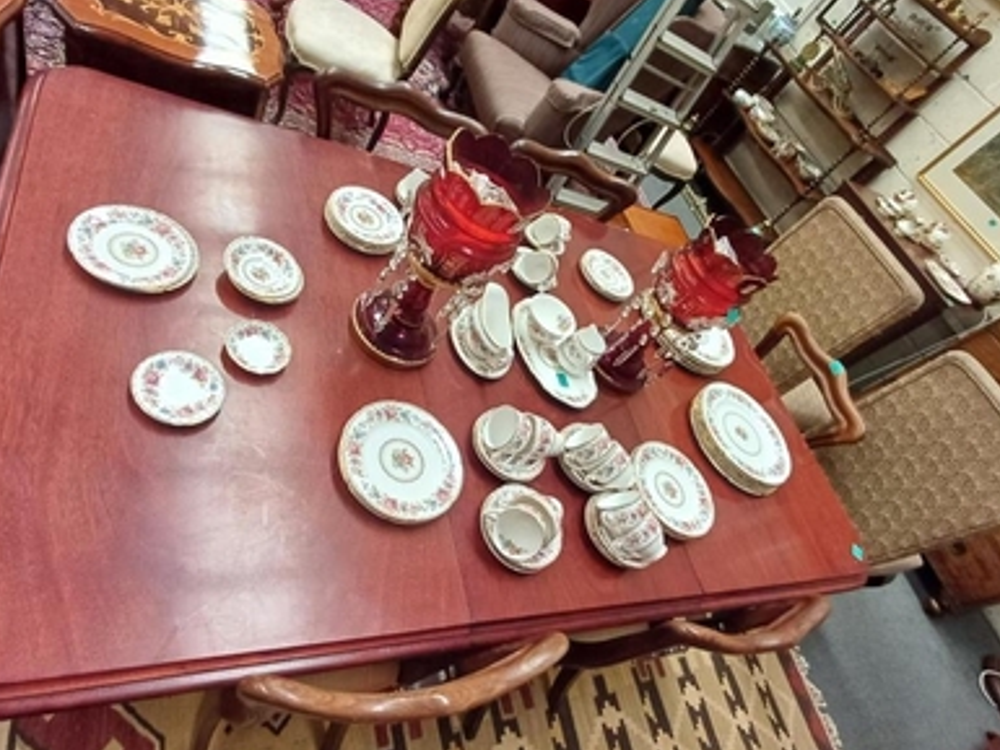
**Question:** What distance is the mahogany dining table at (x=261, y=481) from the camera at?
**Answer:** 136.4 centimeters

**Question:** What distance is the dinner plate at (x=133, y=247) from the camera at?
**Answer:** 150.3 centimeters

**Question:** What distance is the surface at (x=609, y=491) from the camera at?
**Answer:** 162.2 centimeters

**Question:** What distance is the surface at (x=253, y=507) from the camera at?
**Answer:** 133.2 centimeters

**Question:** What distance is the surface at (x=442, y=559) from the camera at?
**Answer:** 142.0 centimeters

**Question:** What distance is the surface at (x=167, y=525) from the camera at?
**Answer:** 125.7 centimeters

